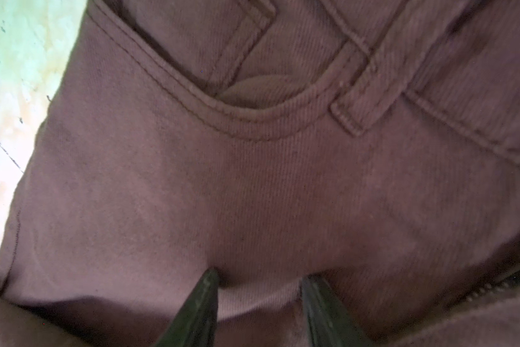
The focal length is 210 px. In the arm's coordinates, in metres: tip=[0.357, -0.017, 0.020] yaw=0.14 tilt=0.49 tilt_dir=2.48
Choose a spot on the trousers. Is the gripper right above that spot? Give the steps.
Trousers: pixel (247, 175)
Going straight down, the gripper lands at: (260, 281)
Error right in the image ~ -0.008 m
Error up in the image ~ 0.047 m
Image right, in the arm's axes = (cos(yaw), sin(yaw)) = (cos(0.14), sin(0.14)) = (0.990, 0.140)
Image up, in the arm's axes = (-sin(yaw), cos(yaw)) = (-0.140, 0.990)
Move = error right * image right + error up * image up = -0.008 * (0.990, 0.140) + 0.047 * (-0.140, 0.990) = (-0.015, 0.045) m
Goal = tip + move = (0.357, -0.017) + (-0.015, 0.045) = (0.342, 0.028) m
Distance to move = sqrt((-0.015)**2 + 0.045**2) = 0.047 m
Lined up (within 0.02 m)? 0.047 >= 0.02, so no
